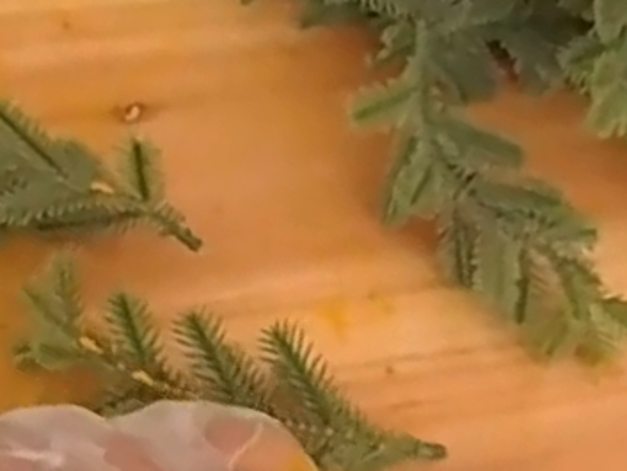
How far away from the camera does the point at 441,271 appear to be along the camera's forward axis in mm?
365

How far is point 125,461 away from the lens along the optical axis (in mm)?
226

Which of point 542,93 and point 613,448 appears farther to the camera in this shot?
point 542,93

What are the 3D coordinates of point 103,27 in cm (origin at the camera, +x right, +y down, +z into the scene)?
(-7.6, -7.6, 40.2)

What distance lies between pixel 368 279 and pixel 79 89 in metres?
0.121

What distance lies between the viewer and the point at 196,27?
40.7 centimetres

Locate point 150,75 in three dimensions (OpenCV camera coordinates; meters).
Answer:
(-0.058, -0.057, 0.394)

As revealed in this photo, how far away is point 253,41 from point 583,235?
138mm

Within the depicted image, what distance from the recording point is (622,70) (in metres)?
0.353

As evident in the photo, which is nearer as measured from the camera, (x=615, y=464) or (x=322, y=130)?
(x=615, y=464)

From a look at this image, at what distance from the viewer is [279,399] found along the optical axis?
31.4cm

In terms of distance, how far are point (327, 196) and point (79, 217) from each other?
9.0 cm

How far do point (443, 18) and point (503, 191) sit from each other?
0.068m

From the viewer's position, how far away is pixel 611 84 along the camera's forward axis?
1.151 feet

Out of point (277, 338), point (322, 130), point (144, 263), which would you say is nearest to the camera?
point (277, 338)

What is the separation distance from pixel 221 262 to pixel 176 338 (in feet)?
0.171

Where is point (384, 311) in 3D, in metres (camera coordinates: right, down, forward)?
(0.022, 0.024, 0.358)

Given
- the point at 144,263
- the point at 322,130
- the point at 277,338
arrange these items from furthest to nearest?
the point at 322,130 > the point at 144,263 > the point at 277,338

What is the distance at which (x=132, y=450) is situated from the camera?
0.230 m

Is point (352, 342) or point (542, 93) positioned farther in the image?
point (542, 93)

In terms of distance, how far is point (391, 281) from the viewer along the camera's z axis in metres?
0.364

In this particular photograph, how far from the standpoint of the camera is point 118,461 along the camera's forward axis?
0.226m

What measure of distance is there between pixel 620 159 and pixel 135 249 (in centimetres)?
17.9
